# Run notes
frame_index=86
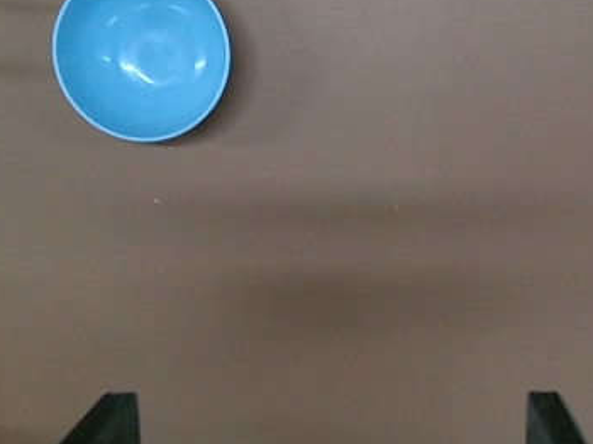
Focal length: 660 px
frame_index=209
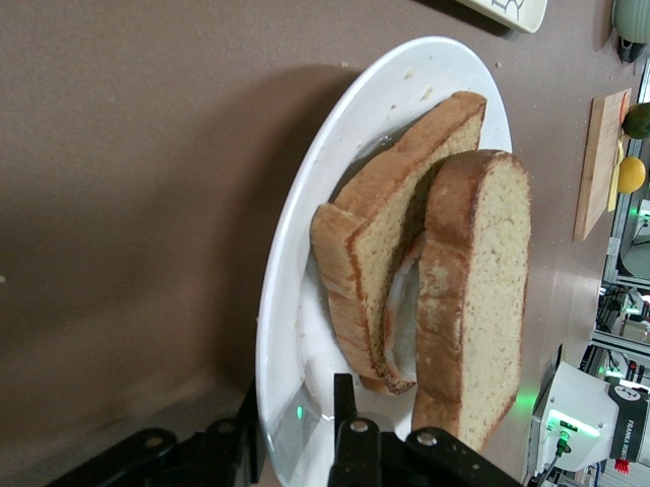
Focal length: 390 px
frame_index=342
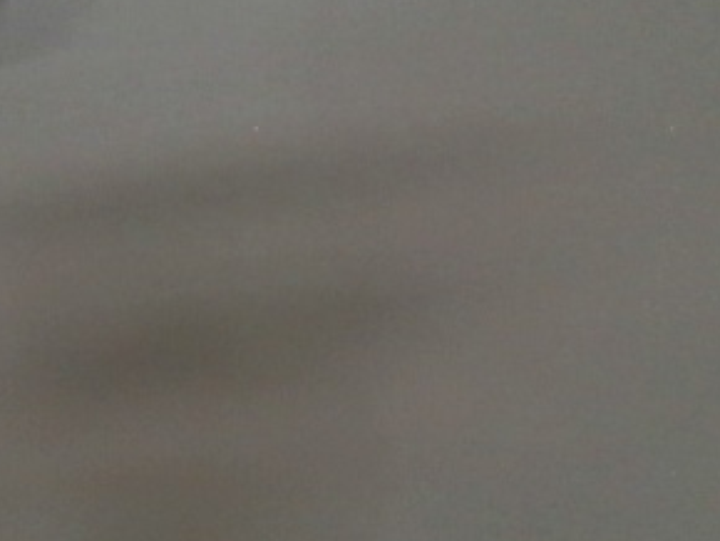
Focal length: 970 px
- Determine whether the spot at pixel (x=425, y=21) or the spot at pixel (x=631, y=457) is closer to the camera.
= spot at pixel (x=425, y=21)
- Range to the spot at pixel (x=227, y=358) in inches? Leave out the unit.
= 22.5
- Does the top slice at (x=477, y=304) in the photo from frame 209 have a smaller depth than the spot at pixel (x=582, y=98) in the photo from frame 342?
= yes
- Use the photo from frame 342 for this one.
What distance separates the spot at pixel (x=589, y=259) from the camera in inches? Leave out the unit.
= 23.1
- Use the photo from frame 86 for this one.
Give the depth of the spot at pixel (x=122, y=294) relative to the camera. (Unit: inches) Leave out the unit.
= 23.8
